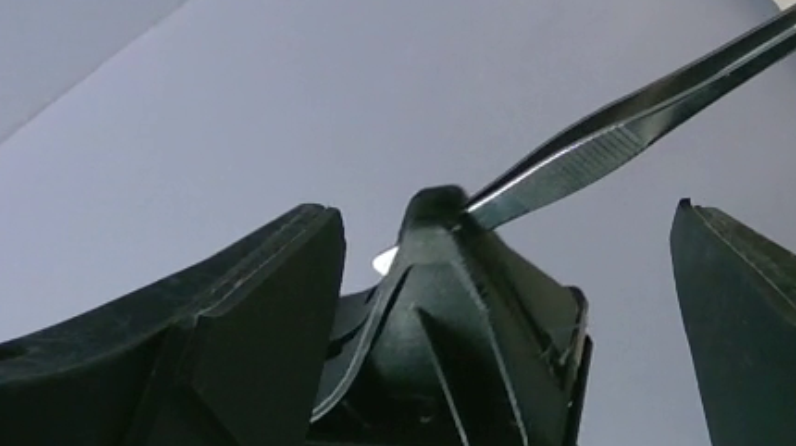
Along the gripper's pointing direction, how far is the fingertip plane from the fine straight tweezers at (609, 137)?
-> 0.6 cm
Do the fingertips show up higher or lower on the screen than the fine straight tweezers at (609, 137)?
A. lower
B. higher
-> A. lower
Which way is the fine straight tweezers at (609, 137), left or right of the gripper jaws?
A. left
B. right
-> B. right
